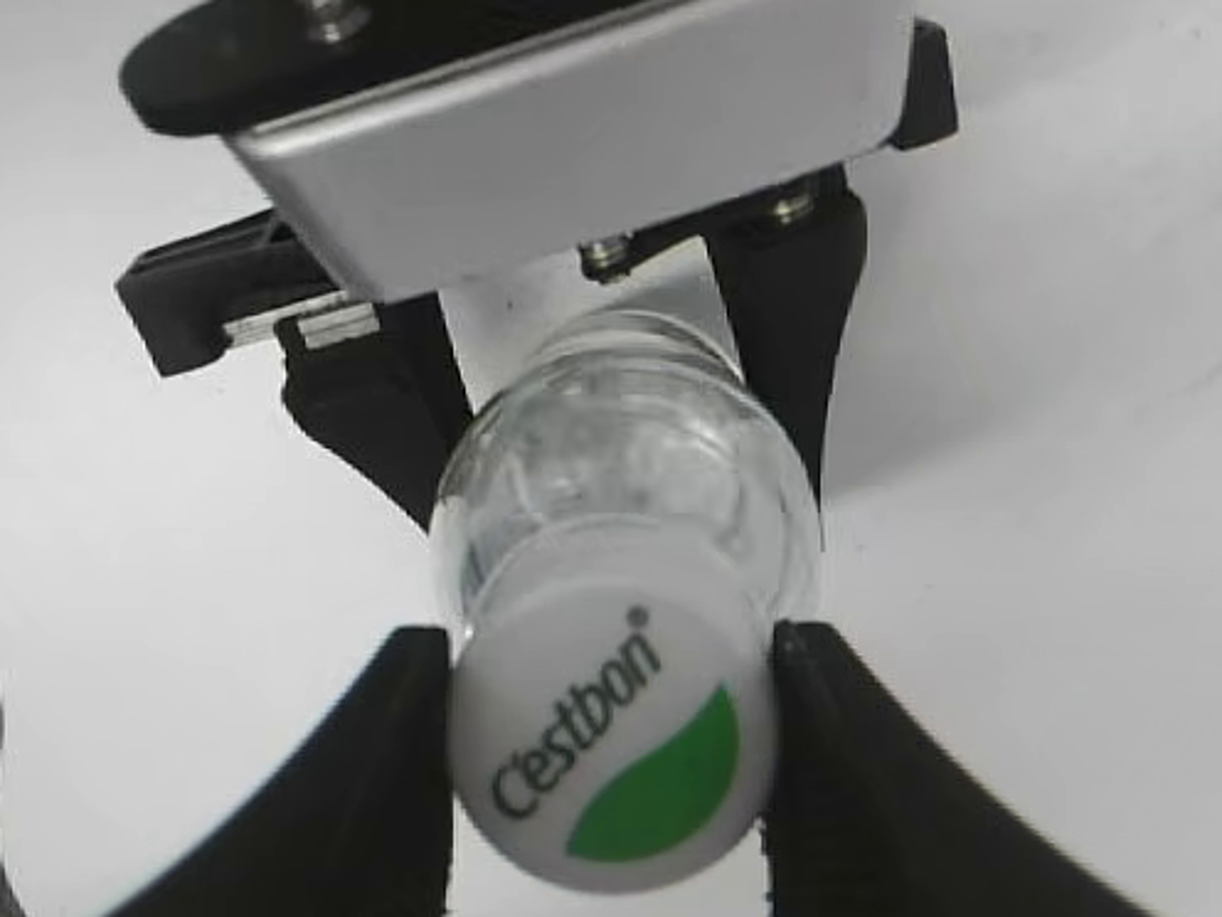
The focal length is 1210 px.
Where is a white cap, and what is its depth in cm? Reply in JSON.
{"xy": [612, 686], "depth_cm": 10.5}
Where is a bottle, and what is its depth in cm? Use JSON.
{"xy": [624, 531], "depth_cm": 11.3}
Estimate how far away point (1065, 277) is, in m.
0.269
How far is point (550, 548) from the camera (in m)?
0.114
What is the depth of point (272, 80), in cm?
11.6
